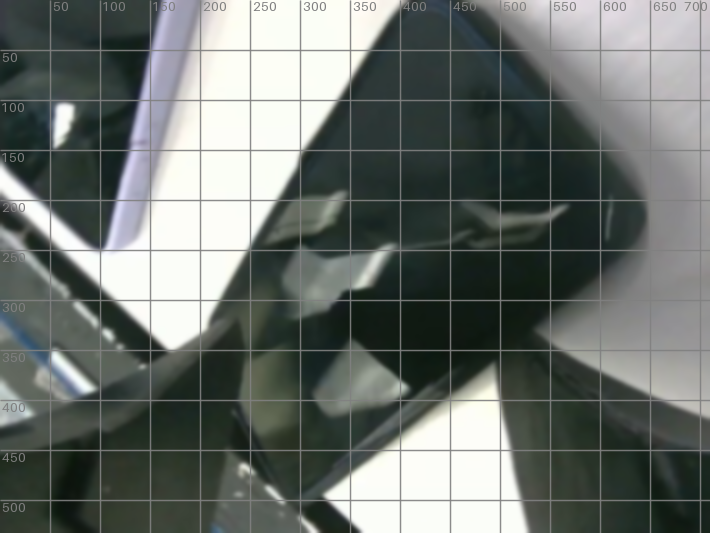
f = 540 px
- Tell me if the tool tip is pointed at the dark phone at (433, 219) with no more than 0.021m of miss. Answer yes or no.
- no
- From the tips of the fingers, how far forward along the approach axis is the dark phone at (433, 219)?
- 0.013m
